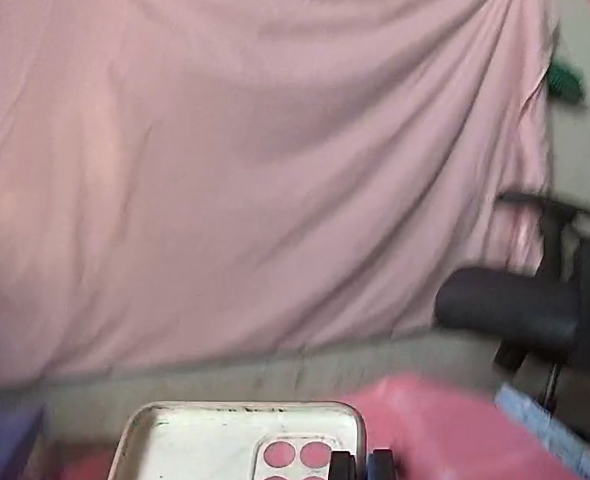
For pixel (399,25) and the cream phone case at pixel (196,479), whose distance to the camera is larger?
pixel (399,25)

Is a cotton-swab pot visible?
no

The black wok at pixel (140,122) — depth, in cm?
no black wok visible

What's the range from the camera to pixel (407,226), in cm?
122.4

